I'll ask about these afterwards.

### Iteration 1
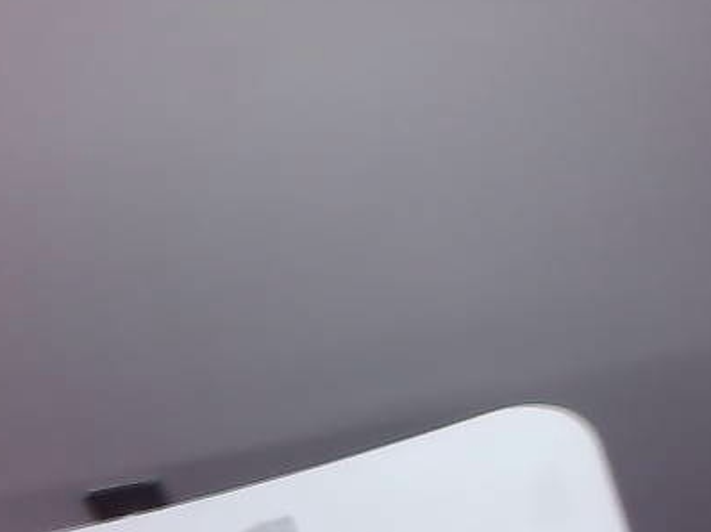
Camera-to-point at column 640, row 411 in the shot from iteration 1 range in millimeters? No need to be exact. Approximately 857 mm.
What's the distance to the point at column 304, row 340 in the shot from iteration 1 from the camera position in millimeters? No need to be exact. Approximately 816 mm.

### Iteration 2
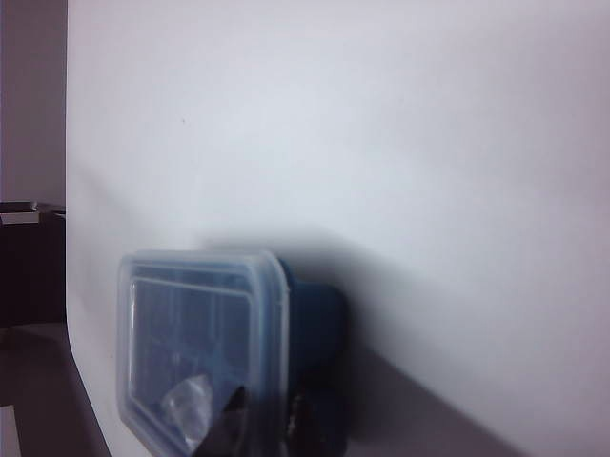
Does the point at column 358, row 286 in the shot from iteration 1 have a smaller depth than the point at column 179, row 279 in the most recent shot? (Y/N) N.

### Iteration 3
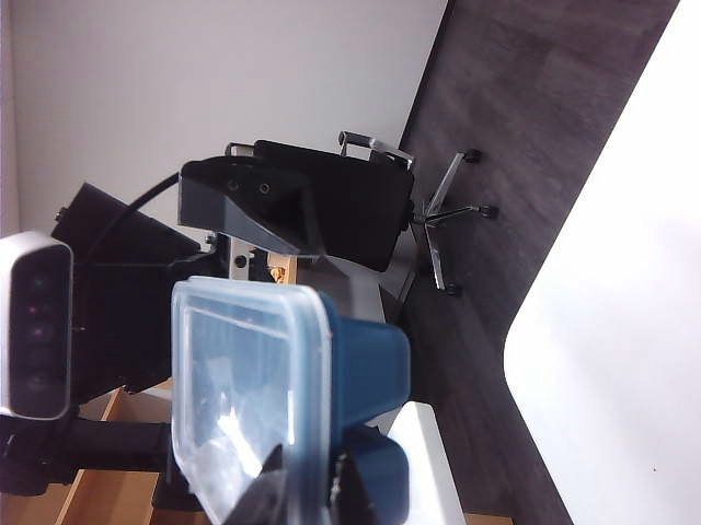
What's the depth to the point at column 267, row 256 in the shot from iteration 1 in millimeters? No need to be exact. Approximately 767 mm.
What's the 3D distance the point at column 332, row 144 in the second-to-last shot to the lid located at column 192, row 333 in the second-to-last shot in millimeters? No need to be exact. Approximately 76 mm.
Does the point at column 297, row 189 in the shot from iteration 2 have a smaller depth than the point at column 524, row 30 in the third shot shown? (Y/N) Y.
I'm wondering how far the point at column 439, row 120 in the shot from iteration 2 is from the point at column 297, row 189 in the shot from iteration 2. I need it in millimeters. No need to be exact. Approximately 58 mm.
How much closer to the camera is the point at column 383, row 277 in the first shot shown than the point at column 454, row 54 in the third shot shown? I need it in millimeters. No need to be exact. 2203 mm.
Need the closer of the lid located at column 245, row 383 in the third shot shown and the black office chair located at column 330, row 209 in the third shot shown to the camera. The lid.
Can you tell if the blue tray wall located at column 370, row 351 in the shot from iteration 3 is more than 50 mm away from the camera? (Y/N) Y.
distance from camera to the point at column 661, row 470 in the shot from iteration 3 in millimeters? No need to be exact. Approximately 316 mm.
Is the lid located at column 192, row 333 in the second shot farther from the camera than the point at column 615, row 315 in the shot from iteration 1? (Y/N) N.
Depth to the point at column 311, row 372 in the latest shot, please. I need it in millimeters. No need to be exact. Approximately 108 mm.
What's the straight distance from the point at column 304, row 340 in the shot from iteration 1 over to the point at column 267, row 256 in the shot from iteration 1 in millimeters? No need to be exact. Approximately 101 mm.
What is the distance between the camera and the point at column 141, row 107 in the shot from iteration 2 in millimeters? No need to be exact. Approximately 272 mm.
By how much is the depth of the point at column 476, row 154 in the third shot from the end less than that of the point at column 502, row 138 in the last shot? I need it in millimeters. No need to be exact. 1419 mm.
